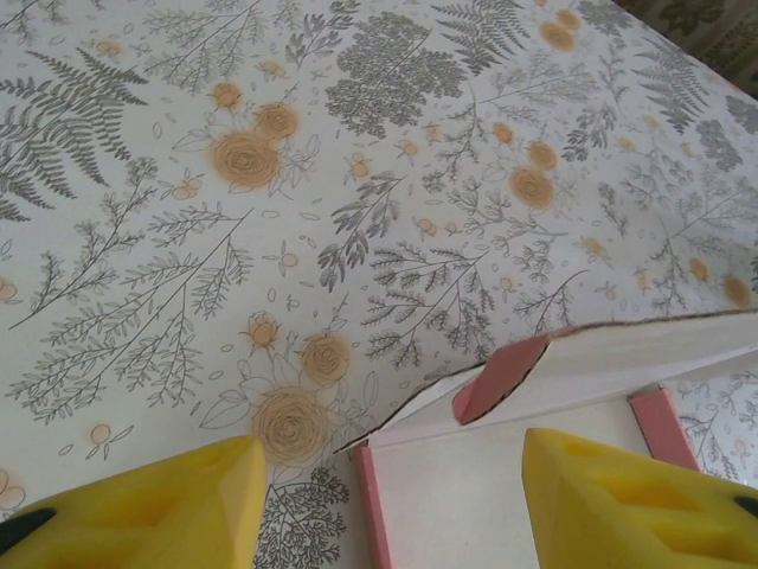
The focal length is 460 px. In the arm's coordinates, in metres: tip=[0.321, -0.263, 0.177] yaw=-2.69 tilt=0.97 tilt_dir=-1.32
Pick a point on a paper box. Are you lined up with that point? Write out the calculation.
Paper box: pixel (441, 465)
Where the gripper would land if it went straight down: (304, 498)
Gap right in the picture ≈ 0.075 m
Gap up in the picture ≈ 0.018 m
Picture right, in the arm's axes = (cos(yaw), sin(yaw)) = (cos(-2.69), sin(-2.69)) = (-0.900, -0.436)
Picture up, in the arm's axes = (-sin(yaw), cos(yaw)) = (0.436, -0.900)
Move = gap right * picture right + gap up * picture up = 0.075 * (-0.900, -0.436) + 0.018 * (0.436, -0.900) = (-0.060, -0.049) m
Goal = tip + move = (0.321, -0.263) + (-0.060, -0.049) = (0.261, -0.312) m
Length of the move = sqrt((-0.060)^2 + (-0.049)^2) = 0.077 m
Lined up (within 0.02 m)? 0.077 >= 0.02, so no
